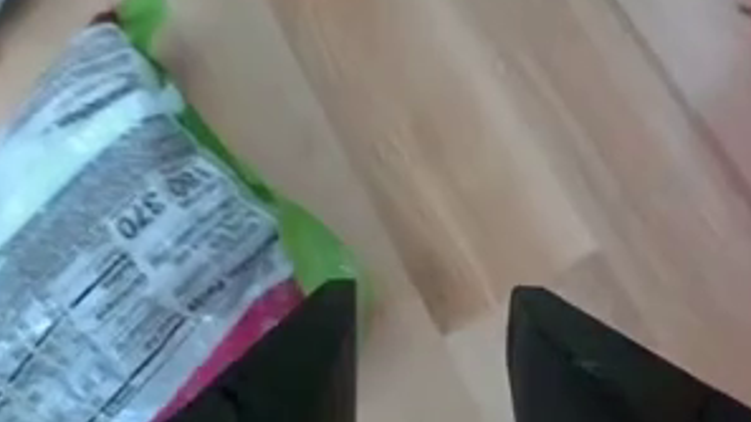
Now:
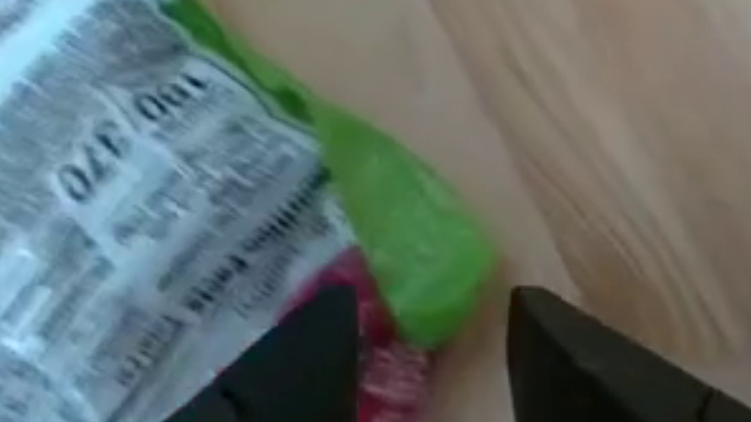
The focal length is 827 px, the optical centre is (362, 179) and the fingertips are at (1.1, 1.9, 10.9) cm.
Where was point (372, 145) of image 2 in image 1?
[306, 221]
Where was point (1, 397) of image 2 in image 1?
[62, 355]
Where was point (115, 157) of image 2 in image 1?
[154, 215]
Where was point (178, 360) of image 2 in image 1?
[179, 340]
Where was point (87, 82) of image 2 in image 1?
[137, 167]
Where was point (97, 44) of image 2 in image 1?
[144, 143]
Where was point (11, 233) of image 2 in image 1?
[78, 254]
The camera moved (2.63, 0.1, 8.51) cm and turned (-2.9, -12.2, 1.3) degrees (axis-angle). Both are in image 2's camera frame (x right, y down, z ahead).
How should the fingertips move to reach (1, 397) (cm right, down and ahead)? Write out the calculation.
Match in image 1: (62, 355)
Lens distortion: small
With the camera's turn undone = (62, 355) rotated by (2.9, 12.2, -1.3) degrees = (255, 308)
Disparity in x = 255 − 1 = 254 px
Pixels from centre = 255 − 362 = -107 px
Depth = (focal length × move right − pixels from centre × move ahead) ÷ disparity = (827 × 2.63 − (-107) × 8.51) ÷ 254 = (2175.01 − (-910.57)) ÷ 254 = 3085.58 ÷ 254 = 12.1 cm
Right of the camera = (x − centre x) × depth ÷ focal length = (1 − 362) × 12.1 ÷ 827 = -5.3 cm
Down from the camera = (y − centre y) × depth ÷ focal length = (397 − 179) × 12.1 ÷ 827 = 3.2 cm
Offset = (right, down, depth) − fingertips = (-5.3, 3.2, 12.1) − (1.1, 1.9, 10.9) = (-6.4, 1.3, 1.2) cm
Would the fingertips close on that exact spot? no
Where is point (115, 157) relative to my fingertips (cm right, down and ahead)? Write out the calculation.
Match in image 1: (154, 215)
Lens distortion: small
With the camera's turn undone = (154, 215) rotated by (2.9, 12.2, -1.3) degrees = (335, 175)
Disparity in x = 335 − 115 = 220 px
Pixels from centre = 335 − 362 = -27 px
Depth = (focal length × move right − pixels from centre × move ahead) ÷ disparity = (827 × 2.63 − (-27) × 8.51) ÷ 220 = (2175.01 − (-229.77)) ÷ 220 = 2404.78 ÷ 220 = 10.9 cm
Right of the camera = (x − centre x) × depth ÷ focal length = (115 − 362) × 10.9 ÷ 827 = -3.3 cm
Down from the camera = (y − centre y) × depth ÷ focal length = (157 − 179) × 10.9 ÷ 827 = -0.3 cm
Offset = (right, down, depth) − fingertips = (-3.3, -0.3, 10.9) − (1.1, 1.9, 10.9) = (-4.4, -2.2, 0.0) cm
Would the fingertips close on that exact spot? no
